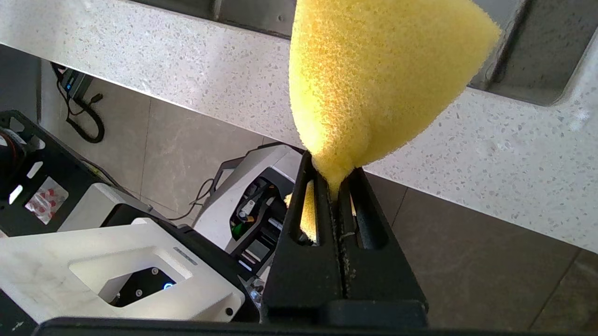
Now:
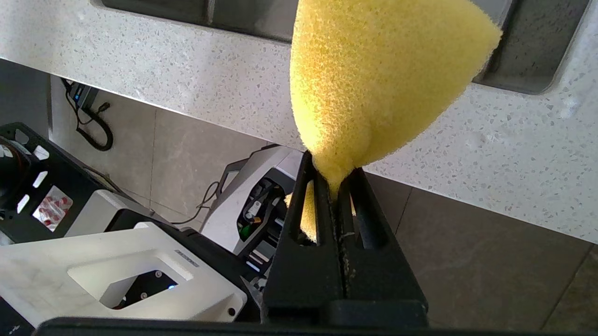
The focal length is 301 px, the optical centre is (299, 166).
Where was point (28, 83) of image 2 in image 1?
[17, 70]
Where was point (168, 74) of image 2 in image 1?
[177, 69]
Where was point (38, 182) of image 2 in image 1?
[32, 172]
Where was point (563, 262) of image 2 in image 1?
[548, 271]
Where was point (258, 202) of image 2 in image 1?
[252, 201]
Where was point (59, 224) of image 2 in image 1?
[51, 216]
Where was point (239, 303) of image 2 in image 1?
[237, 303]
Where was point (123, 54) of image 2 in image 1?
[130, 46]
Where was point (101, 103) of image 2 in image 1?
[94, 94]
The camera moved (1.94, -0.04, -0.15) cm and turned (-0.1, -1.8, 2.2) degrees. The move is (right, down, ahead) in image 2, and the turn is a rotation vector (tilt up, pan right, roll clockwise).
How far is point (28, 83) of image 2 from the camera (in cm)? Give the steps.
Same point in image 1: (17, 70)
Lens distortion: small
With the camera's turn undone = (17, 70) rotated by (0.1, 1.8, -2.2) degrees = (31, 83)
Shift in x = 31 - 28 = 3 px, too small to triangulate
Depth by eye: about 158.5 cm
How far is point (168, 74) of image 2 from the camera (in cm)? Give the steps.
Same point in image 1: (177, 69)
Lens distortion: small
With the camera's turn undone = (177, 69) rotated by (0.1, 1.8, -2.2) degrees = (184, 74)
Shift in x = 184 - 168 = 16 px
Pixels from centre = 184 - 299 = -115 px
Depth = (focal length * move right - pixels from centre * move ahead) / shift = (301 * 1.94 - (-115) * (-0.15)) / 16 = (583.94 - 17.25) / 16 = 566.69 / 16 = 35.4 cm
